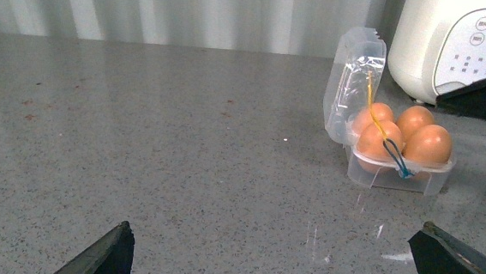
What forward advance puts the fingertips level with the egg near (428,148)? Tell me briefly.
Approximately 204 mm.
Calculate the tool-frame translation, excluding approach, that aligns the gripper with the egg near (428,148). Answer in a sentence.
It's 166 mm right and 78 mm down in the gripper's frame.
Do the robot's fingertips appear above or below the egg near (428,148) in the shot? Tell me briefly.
In the shot, the robot's fingertips are below the egg near (428,148).
